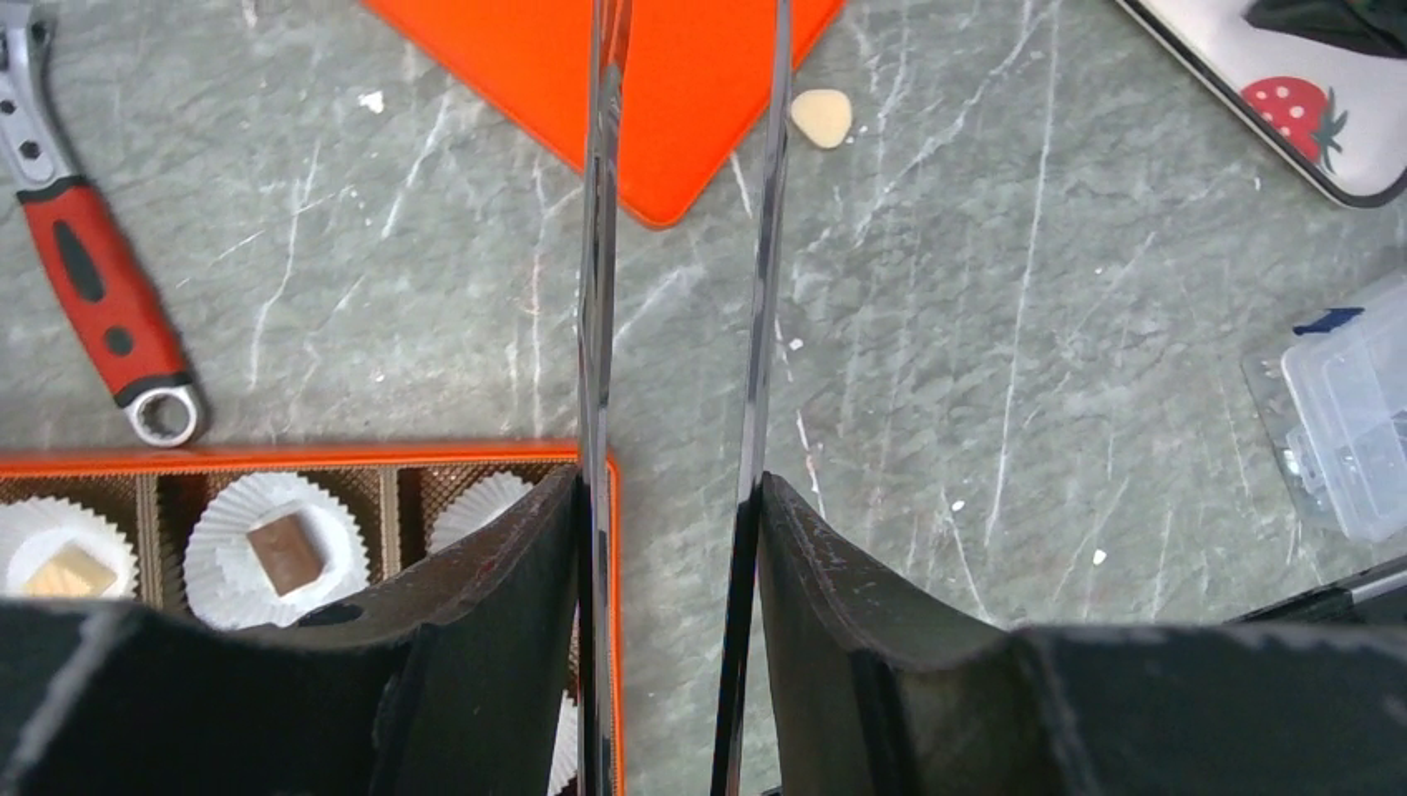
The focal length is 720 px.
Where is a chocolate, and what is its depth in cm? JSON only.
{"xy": [286, 553], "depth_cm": 35.3}
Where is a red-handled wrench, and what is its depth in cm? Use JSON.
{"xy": [100, 299], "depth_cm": 33.7}
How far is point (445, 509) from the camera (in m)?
0.360
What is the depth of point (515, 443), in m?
0.387
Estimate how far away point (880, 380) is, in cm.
42.5
